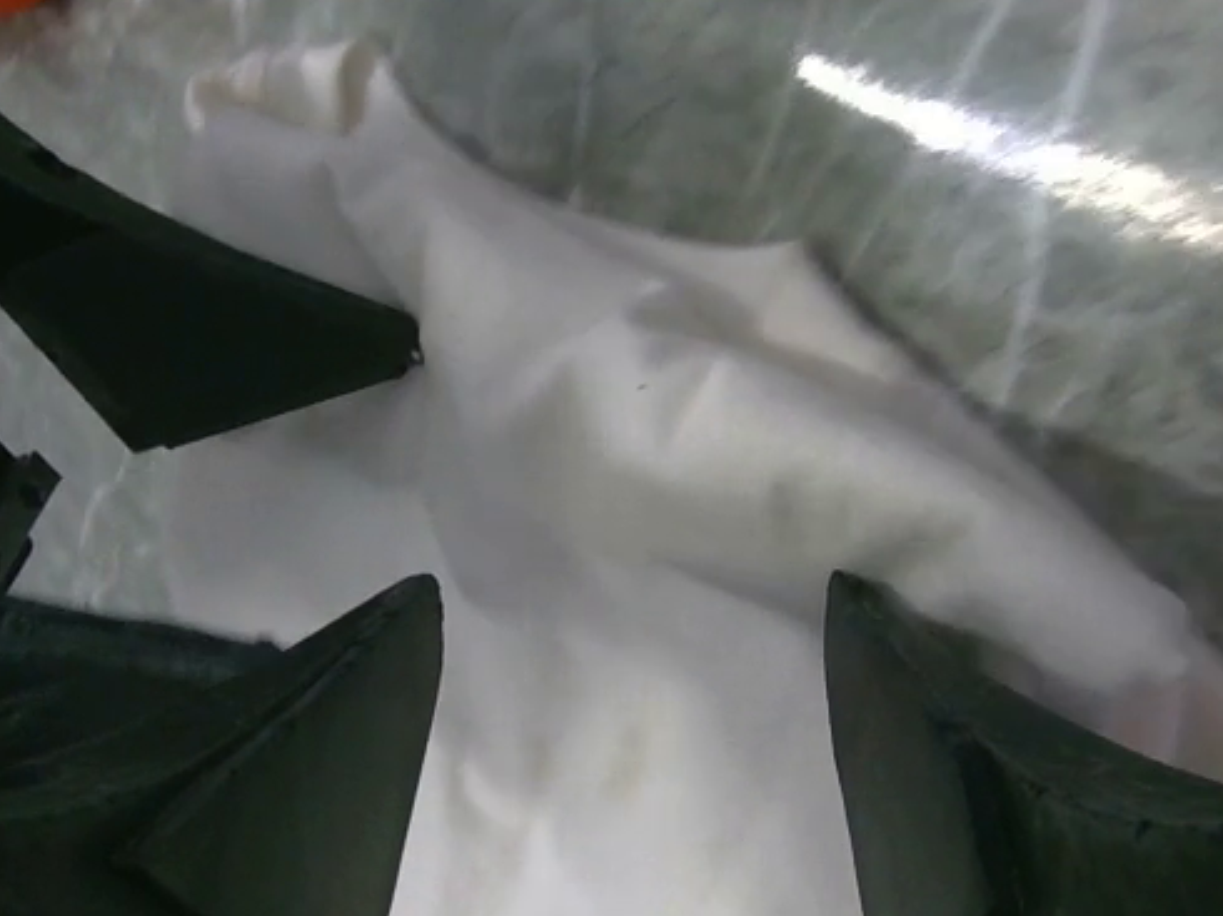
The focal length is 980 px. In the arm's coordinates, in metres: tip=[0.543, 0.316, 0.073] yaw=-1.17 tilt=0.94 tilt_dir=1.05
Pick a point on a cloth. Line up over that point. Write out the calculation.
Cloth: pixel (635, 455)
Where the gripper would land: (708, 571)
Gap right in the picture ≈ -0.011 m
Gap up in the picture ≈ 0.019 m
Picture right, in the arm's axes = (cos(yaw), sin(yaw)) = (cos(-1.17), sin(-1.17)) = (0.390, -0.921)
Picture up, in the arm's axes = (-sin(yaw), cos(yaw)) = (0.921, 0.390)
Move = gap right × picture right + gap up × picture up = -0.011 × (0.390, -0.921) + 0.019 × (0.921, 0.390) = (0.013, 0.018) m
New position = tip + move = (0.543, 0.316) + (0.013, 0.018) = (0.556, 0.334) m
Distance to move = √(0.013² + 0.018²) = 0.022 m
Lined up already (within 0.02 m)? 0.022 ≥ 0.02, so no
